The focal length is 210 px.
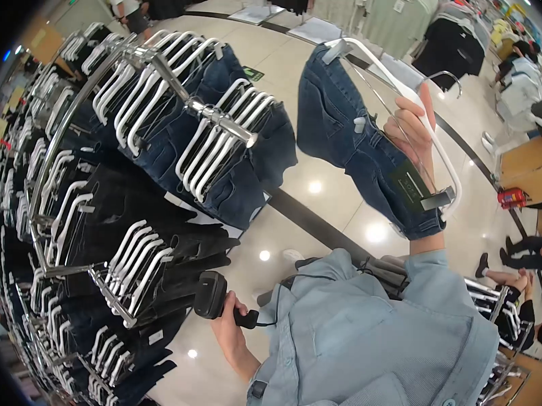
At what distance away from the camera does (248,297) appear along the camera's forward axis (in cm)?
150.2

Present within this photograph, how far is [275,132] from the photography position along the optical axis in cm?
69.1

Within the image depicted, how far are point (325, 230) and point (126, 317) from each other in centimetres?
136.2

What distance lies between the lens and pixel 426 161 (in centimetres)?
28.0

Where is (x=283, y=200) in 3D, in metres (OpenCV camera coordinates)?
(0.092, -0.022, 1.603)

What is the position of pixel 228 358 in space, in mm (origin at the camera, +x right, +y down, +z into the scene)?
(-94, 309, 327)

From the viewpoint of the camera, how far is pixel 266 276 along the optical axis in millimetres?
1613

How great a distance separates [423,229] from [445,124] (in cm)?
264.1

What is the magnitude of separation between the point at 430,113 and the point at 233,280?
5.668 feet

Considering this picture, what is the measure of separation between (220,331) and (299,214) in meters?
1.263

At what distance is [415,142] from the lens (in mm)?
253

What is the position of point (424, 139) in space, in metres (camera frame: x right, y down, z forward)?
(0.221, -0.097, 0.235)

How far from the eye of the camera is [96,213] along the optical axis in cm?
45.9

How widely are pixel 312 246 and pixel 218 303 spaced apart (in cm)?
124.1

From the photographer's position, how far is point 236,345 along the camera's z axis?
33.6 cm

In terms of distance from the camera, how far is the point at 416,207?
284 millimetres

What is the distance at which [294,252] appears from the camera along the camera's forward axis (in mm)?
1552

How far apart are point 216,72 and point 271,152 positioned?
1.247 feet
